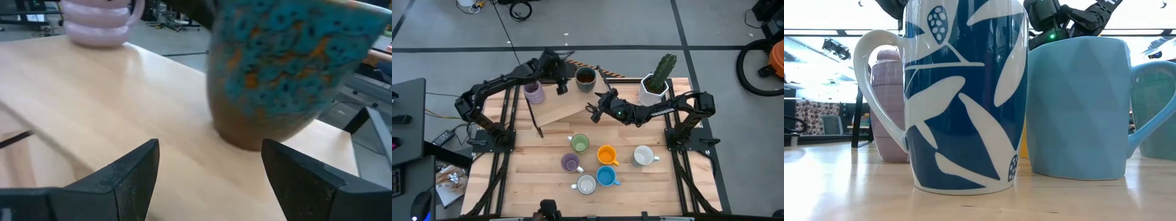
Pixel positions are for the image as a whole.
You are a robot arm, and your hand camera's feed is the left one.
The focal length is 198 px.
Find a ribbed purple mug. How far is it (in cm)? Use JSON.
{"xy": [100, 24], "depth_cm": 25.6}
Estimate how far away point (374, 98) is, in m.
2.044
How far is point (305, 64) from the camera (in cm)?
10.9
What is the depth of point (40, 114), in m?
0.153
